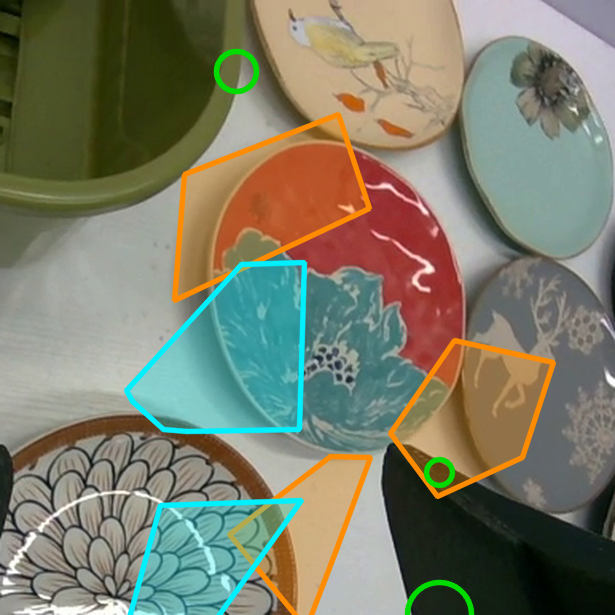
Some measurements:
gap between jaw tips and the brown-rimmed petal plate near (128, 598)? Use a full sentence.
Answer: The straight-line distance between the gripper tips and the brown-rimmed petal plate near (128, 598) is 22.0 centimetres.
